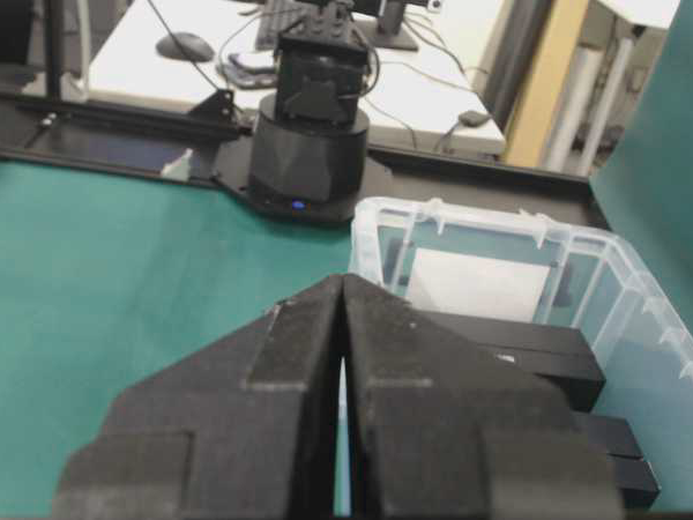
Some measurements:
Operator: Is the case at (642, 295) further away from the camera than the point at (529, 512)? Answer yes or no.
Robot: Yes
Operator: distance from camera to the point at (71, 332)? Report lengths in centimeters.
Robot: 56.7 cm
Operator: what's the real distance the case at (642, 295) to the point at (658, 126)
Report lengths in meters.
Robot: 0.400 m
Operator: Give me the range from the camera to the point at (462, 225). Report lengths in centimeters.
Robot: 50.8 cm
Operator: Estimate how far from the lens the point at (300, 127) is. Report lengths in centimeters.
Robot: 75.6 cm
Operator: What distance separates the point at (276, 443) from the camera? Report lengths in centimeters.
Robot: 8.2 cm
